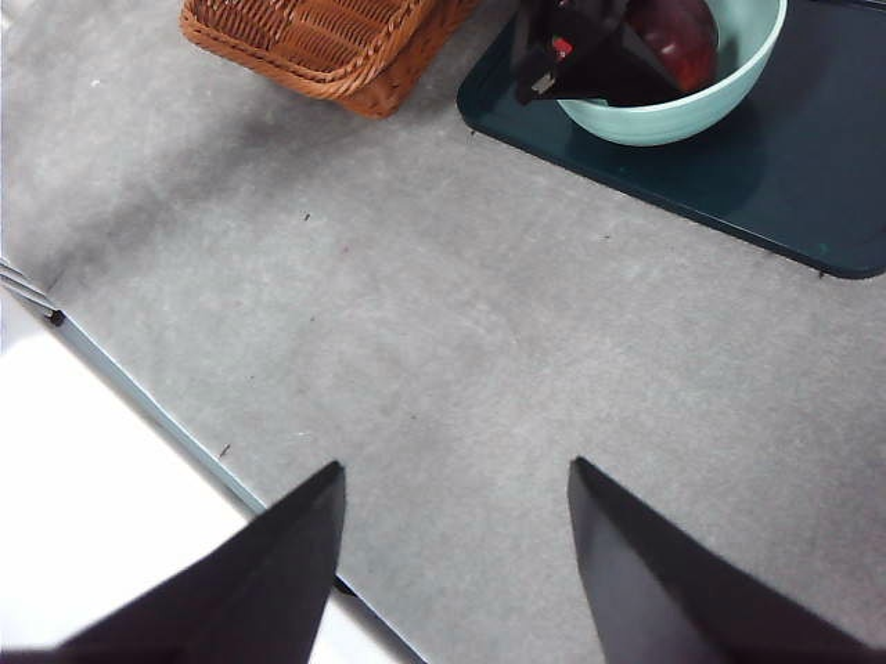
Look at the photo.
In image space from the wrist cam, does the gripper go up or down toward the woven basket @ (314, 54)?

Up.

The dark tray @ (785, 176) is how far from the camera? A rough figure will do. Say it as you would aloud.

Three hundred sixteen millimetres.

What's the approach distance from the fingertips to the pale green bowl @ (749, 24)? A rough figure will do. Say it as you would aloud.

Two hundred forty-six millimetres.

How far do I shift left or right to line up with the woven basket? A rough figure will do. Say it as you would aloud.

Left one hundred three millimetres.

What's the left-right and up-down distance between where the gripper is pointing and the dark tray? A rough figure will do. Say it as you would aloud.

Right one hundred sixty-seven millimetres, up thirty millimetres.

what's the side-to-side gap from the fingers to the pale green bowl
A rough figure will do. Say it as you would aloud.

Right one hundred forty-nine millimetres.

The woven basket: still ahead of the fingertips after they advance 640 millimetres in the direction they face? (yes/no)

No.

For the pale green bowl, give the up-or-down offset from the gripper's boresight in the wrist image. A rough figure will do. Say it as you would aloud.

Up one hundred two millimetres.

